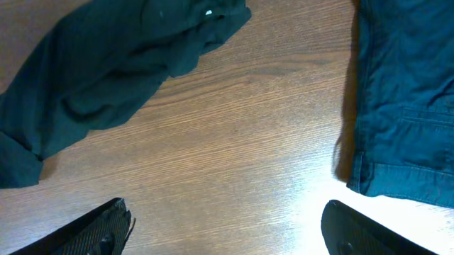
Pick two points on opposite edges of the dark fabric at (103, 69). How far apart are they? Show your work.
True size ≈ 14.7 cm
Edge pixels: (62, 18), (135, 110)
Apparent size = √((135 - 62)² + (110 - 18)²) = 117 px
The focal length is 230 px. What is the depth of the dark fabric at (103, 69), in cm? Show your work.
Depth = focal length × true size / apparent size = 230 × 14.7 / 117 = 28.9 cm
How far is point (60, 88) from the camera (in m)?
0.280
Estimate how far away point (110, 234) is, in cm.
8.1
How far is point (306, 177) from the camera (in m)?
0.291
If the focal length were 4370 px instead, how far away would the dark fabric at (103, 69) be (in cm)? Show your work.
Depth = focal length × true size / apparent size = 4370 × 14.7 / 117 = 549.1 cm
